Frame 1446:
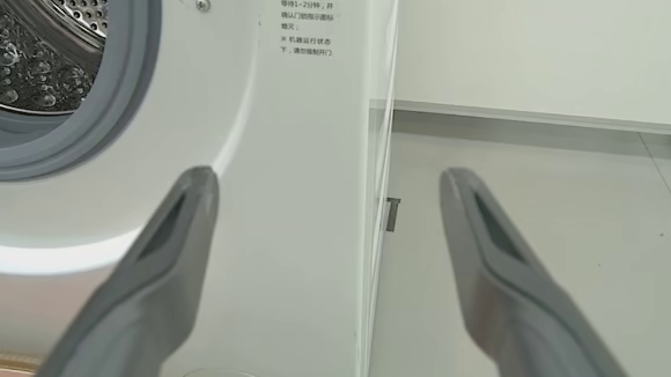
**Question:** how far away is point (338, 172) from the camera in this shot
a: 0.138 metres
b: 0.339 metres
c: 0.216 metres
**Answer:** b

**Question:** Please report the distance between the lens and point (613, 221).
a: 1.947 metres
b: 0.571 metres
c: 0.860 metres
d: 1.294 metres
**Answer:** c

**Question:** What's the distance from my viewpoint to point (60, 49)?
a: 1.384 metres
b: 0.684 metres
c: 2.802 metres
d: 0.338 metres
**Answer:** b

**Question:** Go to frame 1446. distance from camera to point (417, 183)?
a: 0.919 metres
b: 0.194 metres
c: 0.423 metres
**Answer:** a

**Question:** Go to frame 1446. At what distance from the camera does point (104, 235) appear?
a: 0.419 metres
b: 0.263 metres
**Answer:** a

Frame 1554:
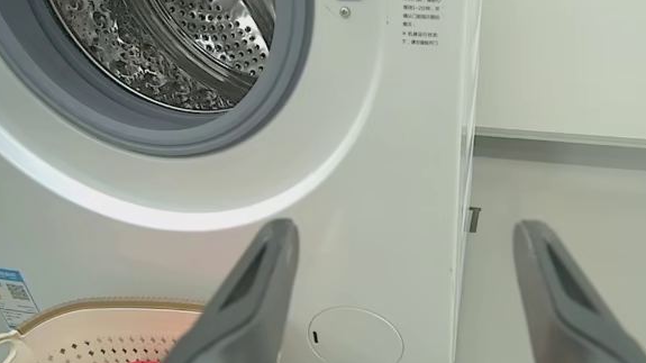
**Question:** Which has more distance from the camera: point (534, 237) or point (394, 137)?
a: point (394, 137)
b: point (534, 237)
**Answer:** a

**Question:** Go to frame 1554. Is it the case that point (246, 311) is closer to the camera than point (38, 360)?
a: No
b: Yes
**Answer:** b

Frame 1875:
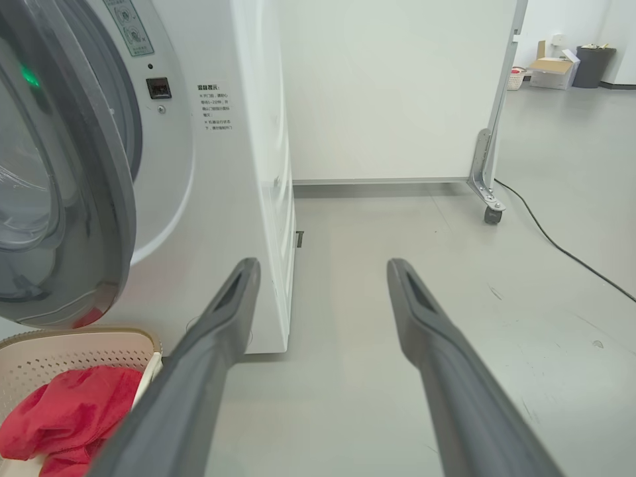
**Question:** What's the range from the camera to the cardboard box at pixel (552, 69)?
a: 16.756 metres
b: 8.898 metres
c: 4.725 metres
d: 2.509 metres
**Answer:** d

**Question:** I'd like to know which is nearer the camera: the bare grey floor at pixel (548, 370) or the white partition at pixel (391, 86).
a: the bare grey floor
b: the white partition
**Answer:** a

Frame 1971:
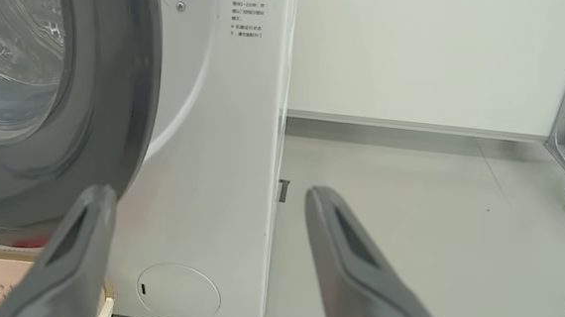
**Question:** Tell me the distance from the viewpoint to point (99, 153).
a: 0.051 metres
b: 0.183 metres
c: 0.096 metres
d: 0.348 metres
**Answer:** d

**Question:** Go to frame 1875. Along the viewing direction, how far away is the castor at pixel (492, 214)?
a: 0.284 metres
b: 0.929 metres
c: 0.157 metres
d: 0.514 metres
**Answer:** b

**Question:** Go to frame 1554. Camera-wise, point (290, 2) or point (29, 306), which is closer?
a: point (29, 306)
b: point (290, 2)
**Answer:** b

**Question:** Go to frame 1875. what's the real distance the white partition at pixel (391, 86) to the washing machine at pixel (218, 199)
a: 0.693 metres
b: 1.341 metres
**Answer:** a

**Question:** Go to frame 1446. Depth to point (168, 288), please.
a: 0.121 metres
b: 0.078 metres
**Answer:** b

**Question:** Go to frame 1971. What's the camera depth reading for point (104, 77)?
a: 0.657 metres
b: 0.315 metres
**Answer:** b

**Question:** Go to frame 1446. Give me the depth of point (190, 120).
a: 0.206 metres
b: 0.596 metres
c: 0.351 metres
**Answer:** c

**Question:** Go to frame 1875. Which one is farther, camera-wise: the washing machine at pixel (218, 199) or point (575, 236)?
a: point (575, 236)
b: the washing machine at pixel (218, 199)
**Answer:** a

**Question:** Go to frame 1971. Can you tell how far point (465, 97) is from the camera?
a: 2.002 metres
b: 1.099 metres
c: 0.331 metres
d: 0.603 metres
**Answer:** b

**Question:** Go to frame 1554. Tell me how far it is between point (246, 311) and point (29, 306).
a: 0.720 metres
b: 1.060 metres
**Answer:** a

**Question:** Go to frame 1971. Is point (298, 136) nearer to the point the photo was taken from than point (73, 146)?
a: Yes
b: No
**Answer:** b

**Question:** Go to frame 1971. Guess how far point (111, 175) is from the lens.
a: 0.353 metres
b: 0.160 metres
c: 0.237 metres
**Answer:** a

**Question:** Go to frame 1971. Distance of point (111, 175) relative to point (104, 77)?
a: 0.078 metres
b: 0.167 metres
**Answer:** a

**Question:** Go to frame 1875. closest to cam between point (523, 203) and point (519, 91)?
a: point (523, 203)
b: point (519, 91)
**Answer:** a

